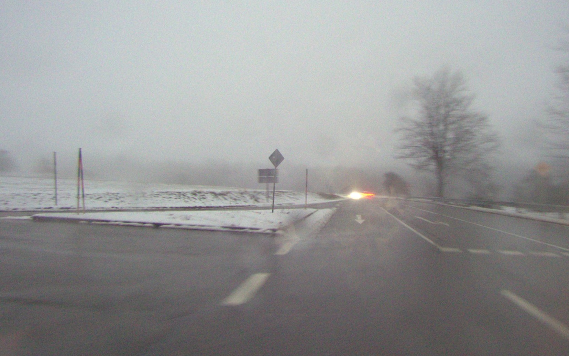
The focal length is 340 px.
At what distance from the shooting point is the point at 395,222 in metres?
13.6

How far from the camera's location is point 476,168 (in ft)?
123

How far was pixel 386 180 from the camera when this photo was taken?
59.7 m

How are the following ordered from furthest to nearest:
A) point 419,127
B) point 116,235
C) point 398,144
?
point 398,144 > point 419,127 > point 116,235

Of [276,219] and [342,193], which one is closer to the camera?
[276,219]

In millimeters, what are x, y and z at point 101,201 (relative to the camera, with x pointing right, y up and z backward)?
(-11349, -1383, -21244)

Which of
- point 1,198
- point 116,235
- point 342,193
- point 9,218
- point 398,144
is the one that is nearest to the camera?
point 116,235

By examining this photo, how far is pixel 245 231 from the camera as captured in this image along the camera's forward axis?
1030 centimetres

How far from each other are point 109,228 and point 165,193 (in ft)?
50.2

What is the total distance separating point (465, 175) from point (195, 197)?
101ft

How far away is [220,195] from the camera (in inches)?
1146

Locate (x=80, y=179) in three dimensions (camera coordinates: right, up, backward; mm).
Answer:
(-7418, -58, -12481)

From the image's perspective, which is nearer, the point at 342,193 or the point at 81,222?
the point at 81,222

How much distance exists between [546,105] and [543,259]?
32.0 ft

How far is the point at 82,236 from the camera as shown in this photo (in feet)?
28.7

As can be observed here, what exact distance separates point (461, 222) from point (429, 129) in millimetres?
29357

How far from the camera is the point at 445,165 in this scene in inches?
1582

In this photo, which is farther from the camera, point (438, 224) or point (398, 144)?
point (398, 144)

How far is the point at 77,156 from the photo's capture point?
489 inches

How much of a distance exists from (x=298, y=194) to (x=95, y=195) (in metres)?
28.5

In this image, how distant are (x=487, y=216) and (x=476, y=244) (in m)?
17.8

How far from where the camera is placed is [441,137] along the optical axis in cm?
3630

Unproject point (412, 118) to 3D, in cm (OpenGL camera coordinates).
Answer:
(1502, 668, -3924)
